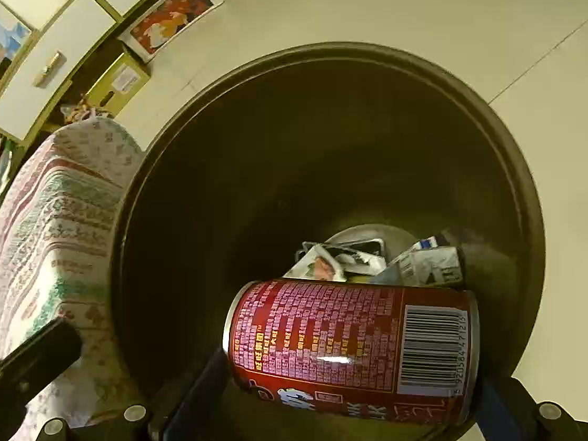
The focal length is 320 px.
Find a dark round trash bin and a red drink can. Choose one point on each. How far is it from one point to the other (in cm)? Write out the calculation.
Dark round trash bin: pixel (312, 141), depth ≈ 25.3 cm
Red drink can: pixel (391, 353), depth ≈ 9.7 cm
Offset across the image ≈ 13.2 cm
Depth offset = 25.3 - 9.7 = 15.6 cm
Distance = √(offset across the image² + depth offset²) = √(13.2² + 15.6²) = 20.4 cm
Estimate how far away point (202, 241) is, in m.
0.263
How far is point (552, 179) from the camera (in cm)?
39.0
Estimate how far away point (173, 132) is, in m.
0.198
